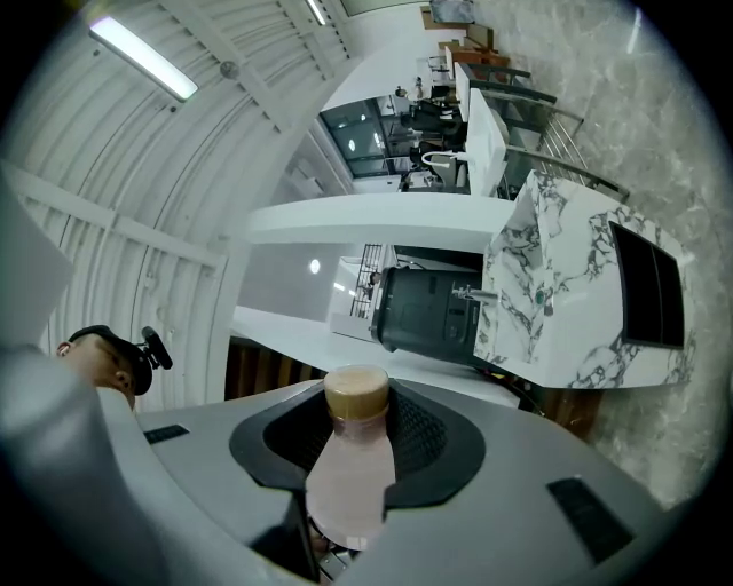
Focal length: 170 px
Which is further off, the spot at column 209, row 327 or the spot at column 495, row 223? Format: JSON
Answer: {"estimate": "spot at column 209, row 327"}
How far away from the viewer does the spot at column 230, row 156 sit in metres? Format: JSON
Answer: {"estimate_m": 1.242}
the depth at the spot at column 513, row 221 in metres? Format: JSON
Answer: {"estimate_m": 0.414}
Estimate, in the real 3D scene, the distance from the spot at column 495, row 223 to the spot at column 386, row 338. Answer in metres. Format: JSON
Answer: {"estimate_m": 0.869}
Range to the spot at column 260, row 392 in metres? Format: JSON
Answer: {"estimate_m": 1.789}
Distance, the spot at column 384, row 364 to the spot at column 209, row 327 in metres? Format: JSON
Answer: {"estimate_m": 1.530}
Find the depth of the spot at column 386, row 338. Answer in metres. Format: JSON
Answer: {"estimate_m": 1.074}
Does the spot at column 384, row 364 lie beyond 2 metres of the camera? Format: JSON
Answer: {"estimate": false}
